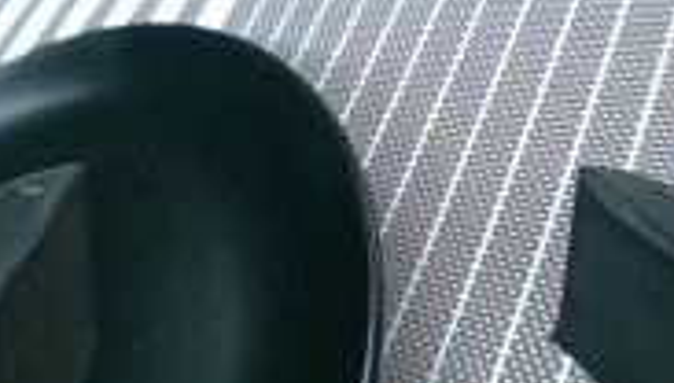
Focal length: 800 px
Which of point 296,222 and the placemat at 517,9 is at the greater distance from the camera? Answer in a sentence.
Of point 296,222 and the placemat at 517,9, the one with the larger depth is the placemat at 517,9.
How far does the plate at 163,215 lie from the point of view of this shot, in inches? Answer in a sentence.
Measured from the camera, the plate at 163,215 is 8.7 inches away.
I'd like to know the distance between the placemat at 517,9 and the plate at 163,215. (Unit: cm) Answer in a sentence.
The distance of the placemat at 517,9 from the plate at 163,215 is about 11.3 centimeters.
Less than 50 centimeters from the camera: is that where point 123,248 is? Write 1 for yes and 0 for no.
1
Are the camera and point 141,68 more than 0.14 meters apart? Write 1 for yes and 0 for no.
1
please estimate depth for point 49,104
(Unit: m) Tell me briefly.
Along the camera's viewing axis, point 49,104 is 0.251 meters out.
